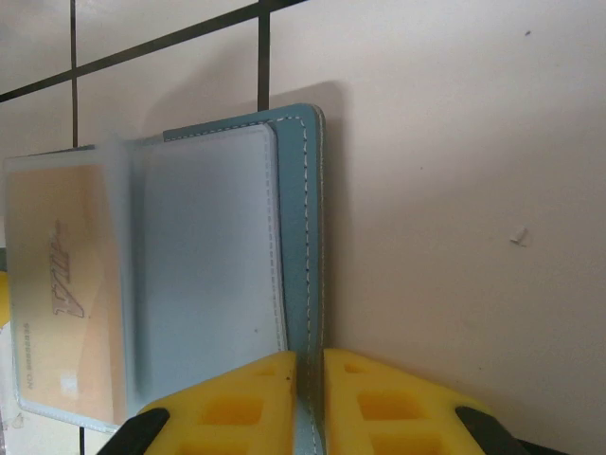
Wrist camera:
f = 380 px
**Question:** Give me the depth of the orange card at (62, 295). (in cm) Roughly is fine.
**Answer:** 13

**Question:** Which one is closer to the lens, the point at (583, 132) or the point at (154, 336), in this image?
**Answer:** point at (583, 132)

**Question:** Say the depth of the point at (431, 337). (in cm) Roughly is fine.
**Answer:** 8

